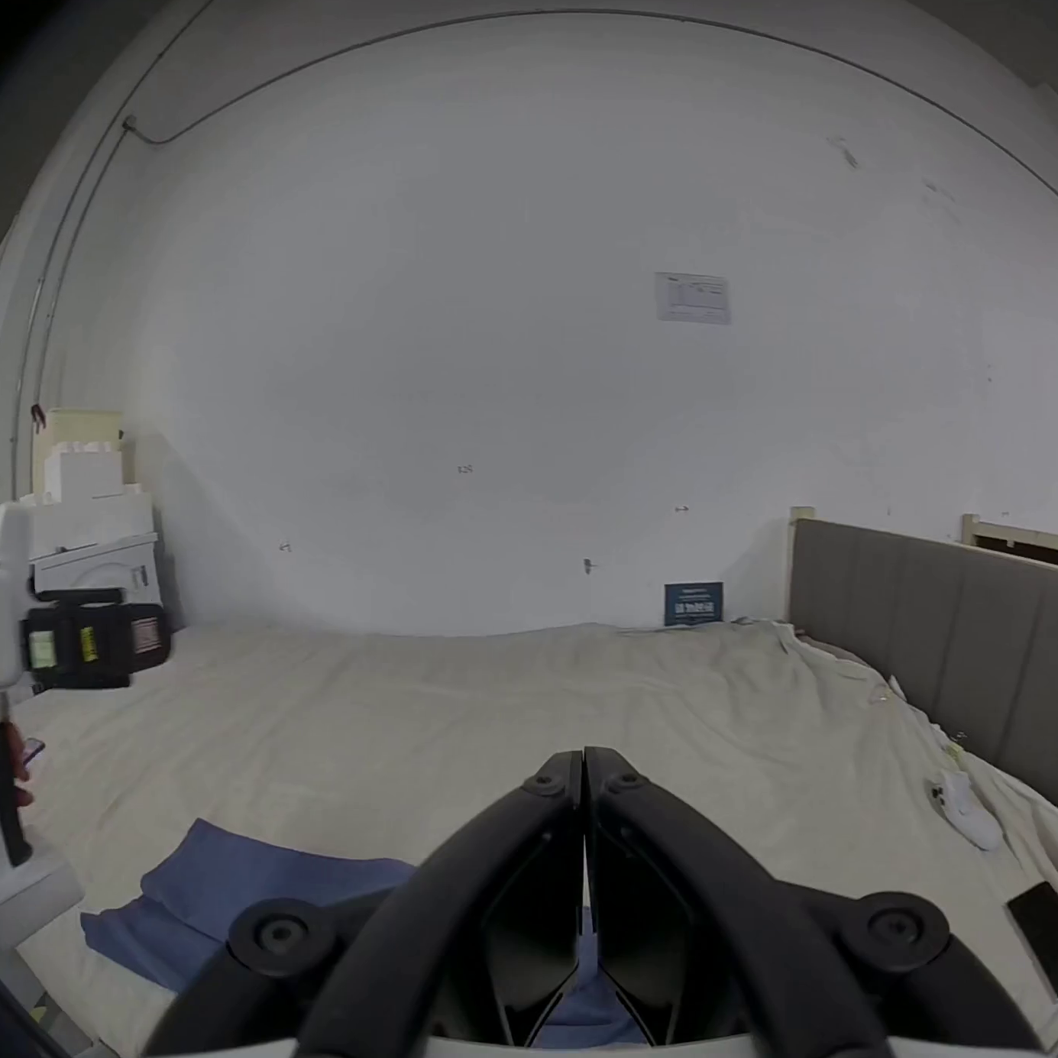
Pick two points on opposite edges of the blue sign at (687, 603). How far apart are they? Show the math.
True span ≈ 17.6 cm
Edge pixels: (664, 605), (722, 602)
Span in the image = √((722 - 664)² + (605 - 602)²) = 58 px
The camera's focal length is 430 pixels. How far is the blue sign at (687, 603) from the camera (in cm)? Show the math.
Distance = focal length × true span / span in the image = 430 × 17.6 / 58 = 130.5 cm
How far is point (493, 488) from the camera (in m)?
1.170
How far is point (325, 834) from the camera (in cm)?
39.3
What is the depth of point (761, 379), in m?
1.140
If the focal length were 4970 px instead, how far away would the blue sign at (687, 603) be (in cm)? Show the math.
Distance = focal length × true span / span in the image = 4970 × 17.6 / 58 = 1508.1 cm
